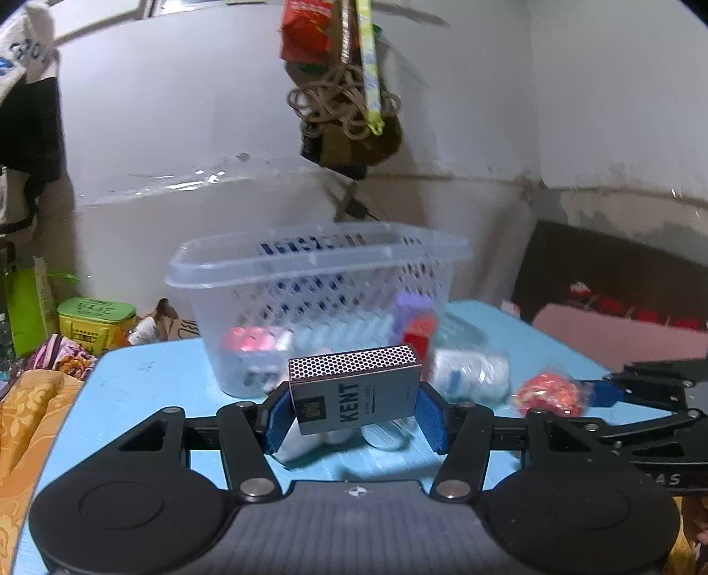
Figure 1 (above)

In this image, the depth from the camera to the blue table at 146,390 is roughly 27.4 centimeters.
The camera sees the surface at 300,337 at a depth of 27.1 centimeters.
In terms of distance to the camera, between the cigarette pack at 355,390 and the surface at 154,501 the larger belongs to the cigarette pack at 355,390.
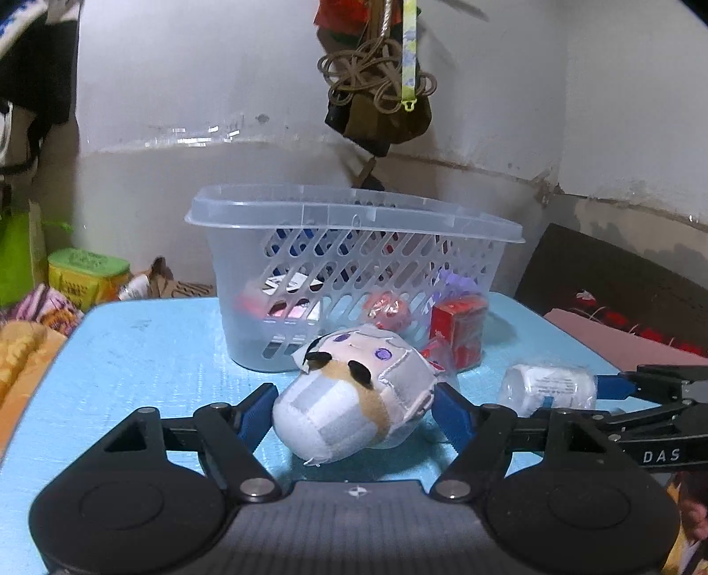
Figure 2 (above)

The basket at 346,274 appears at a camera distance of 22.5 centimeters.
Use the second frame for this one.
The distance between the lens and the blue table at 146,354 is 23.4 centimeters.
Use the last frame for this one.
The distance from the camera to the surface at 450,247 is 24.7 centimeters.
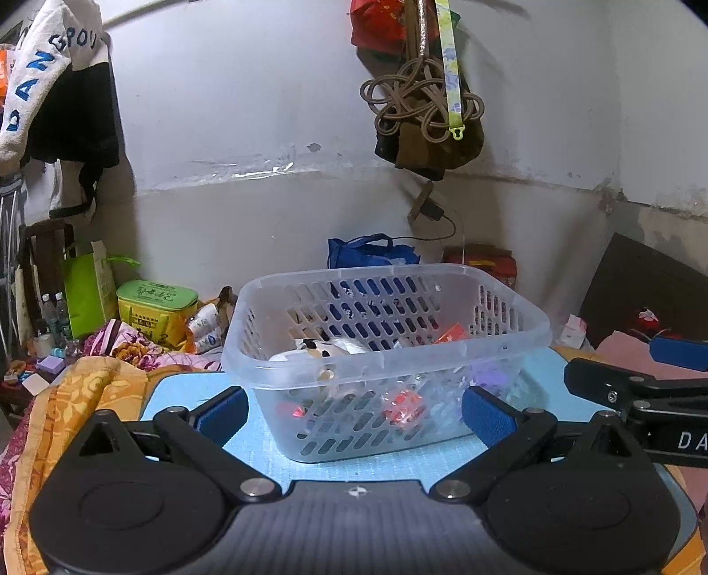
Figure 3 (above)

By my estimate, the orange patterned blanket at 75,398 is 57.1 centimeters from the camera.
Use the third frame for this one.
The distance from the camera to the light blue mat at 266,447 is 28.9 centimeters.
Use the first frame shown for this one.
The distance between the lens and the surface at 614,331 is 68.5 centimeters.
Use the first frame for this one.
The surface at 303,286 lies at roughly 25.3 centimeters from the camera.
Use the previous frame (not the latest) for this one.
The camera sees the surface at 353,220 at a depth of 19.8 centimeters.
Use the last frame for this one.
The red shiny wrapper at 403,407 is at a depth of 25.6 centimeters.
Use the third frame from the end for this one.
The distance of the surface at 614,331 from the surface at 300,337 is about 85.8 centimeters.
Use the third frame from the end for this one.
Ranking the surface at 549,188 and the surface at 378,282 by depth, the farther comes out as the surface at 549,188.
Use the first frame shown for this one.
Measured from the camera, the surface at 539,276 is 116.2 centimeters away.
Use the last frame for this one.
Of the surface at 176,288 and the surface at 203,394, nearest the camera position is the surface at 203,394.
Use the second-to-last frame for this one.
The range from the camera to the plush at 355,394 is 12.5 centimeters.
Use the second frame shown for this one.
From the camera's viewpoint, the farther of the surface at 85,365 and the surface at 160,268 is the surface at 160,268.
